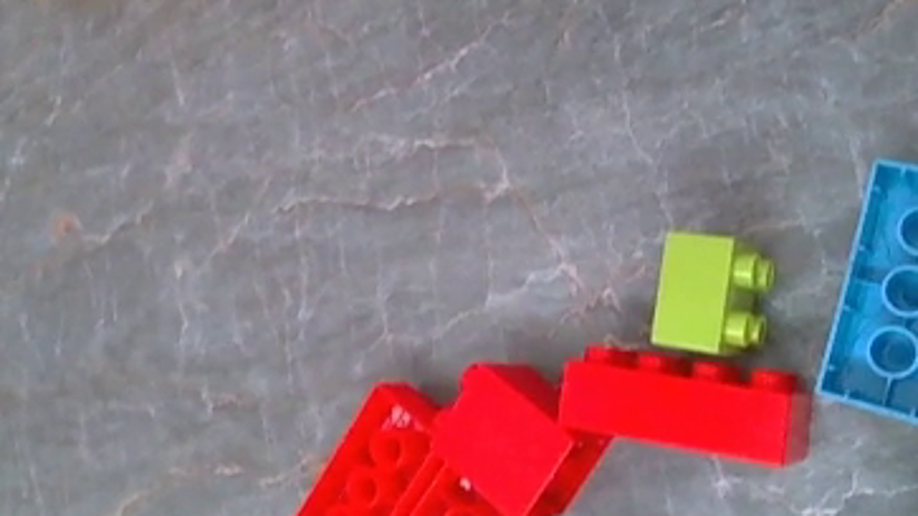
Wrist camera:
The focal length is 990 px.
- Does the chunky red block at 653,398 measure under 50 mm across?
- Yep.
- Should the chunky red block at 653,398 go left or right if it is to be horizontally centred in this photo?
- Left.
